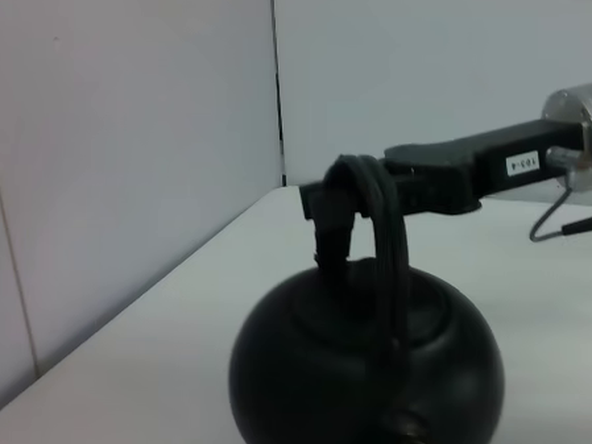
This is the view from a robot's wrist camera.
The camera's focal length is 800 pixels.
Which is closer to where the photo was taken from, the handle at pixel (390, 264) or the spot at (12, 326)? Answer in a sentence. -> Of the handle at pixel (390, 264) and the spot at (12, 326), the shallower in depth is the handle at pixel (390, 264).
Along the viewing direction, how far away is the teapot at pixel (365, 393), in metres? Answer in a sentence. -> In camera coordinates, the teapot at pixel (365, 393) has a depth of 0.335 m.
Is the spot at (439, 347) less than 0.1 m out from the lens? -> no
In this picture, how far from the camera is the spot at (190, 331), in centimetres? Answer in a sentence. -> The z-distance from the camera to the spot at (190, 331) is 59.0 cm.
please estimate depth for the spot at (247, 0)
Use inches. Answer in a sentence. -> From the lens, the spot at (247, 0) is about 30.4 in away.
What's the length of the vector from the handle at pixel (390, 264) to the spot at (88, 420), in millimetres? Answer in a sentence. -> The estimated distance from the spot at (88, 420) to the handle at pixel (390, 264) is 247 mm.
